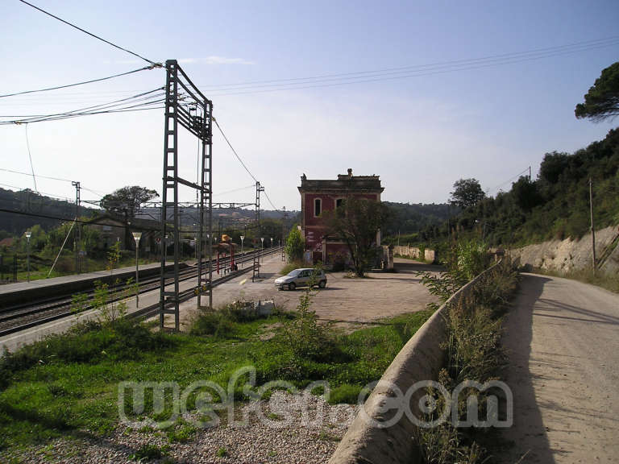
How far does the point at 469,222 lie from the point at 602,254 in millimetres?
39072

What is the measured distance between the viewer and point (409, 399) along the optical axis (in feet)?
14.6

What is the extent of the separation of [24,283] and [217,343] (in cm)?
2157

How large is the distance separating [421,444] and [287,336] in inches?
172

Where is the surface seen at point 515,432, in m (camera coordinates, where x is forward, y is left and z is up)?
(4.66, -2.27, -2.21)

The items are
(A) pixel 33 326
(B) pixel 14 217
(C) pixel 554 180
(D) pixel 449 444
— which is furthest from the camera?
(B) pixel 14 217

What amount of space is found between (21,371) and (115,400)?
292 cm

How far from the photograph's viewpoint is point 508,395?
18.6 feet

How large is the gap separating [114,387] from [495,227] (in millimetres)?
58924

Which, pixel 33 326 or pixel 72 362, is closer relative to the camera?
pixel 72 362

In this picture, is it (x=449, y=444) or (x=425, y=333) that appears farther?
(x=425, y=333)

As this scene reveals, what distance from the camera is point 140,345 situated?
9.23 metres

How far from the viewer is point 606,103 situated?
1485 inches

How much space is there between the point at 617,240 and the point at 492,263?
13984 millimetres

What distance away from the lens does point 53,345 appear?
8453 millimetres

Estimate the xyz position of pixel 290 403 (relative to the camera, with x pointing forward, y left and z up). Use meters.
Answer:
(5.58, 0.25, -2.26)

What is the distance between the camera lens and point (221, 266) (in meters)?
47.7

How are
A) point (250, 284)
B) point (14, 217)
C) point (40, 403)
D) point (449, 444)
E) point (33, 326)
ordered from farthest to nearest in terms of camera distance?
point (14, 217), point (250, 284), point (33, 326), point (40, 403), point (449, 444)

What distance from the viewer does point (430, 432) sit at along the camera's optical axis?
155 inches

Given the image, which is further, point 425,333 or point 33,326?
point 33,326

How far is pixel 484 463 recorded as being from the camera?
13.4 feet

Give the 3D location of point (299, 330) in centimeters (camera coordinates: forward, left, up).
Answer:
(788, 19, -184)

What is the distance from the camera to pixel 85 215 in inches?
2574
